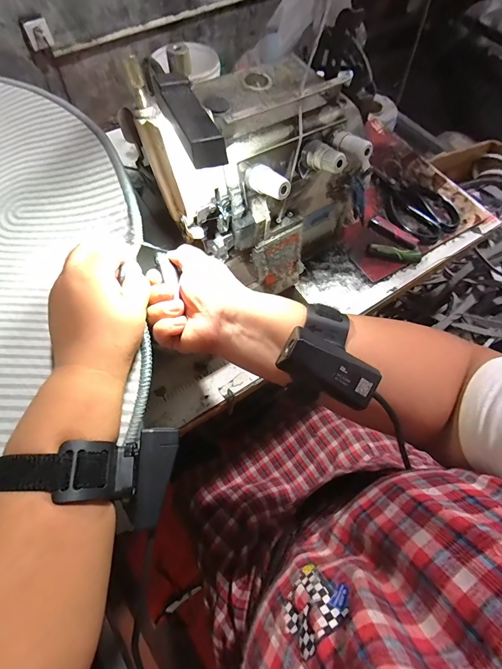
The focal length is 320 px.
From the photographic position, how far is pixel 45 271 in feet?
1.058

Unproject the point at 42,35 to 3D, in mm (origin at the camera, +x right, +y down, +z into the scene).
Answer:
(-780, -1120, 1206)

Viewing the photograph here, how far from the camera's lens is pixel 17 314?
29.8cm

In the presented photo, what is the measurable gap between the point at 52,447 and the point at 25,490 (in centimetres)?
2.6

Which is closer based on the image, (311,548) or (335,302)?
(311,548)

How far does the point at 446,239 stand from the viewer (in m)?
0.518

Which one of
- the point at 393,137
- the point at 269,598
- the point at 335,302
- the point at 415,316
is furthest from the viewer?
the point at 415,316

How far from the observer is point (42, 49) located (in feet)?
4.102

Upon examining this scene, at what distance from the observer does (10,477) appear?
0.641 feet

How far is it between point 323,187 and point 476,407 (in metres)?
0.281

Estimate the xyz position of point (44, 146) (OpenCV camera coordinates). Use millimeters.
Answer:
(-242, -221, 377)

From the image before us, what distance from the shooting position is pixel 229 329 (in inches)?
10.18

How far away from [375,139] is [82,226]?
0.556 meters

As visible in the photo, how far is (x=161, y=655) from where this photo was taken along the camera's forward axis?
0.813 meters

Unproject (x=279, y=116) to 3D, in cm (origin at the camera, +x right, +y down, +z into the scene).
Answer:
(2.7, -20.5, 30.2)

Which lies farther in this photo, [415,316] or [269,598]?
[415,316]

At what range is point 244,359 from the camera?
0.266 metres

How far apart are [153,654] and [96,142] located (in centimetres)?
112.3

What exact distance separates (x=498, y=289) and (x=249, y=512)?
62.9cm

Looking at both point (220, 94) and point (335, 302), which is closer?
point (220, 94)

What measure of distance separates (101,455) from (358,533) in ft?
0.625

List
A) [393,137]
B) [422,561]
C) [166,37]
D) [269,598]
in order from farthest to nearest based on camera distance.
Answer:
[166,37]
[393,137]
[269,598]
[422,561]

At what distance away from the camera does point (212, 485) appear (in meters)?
0.580
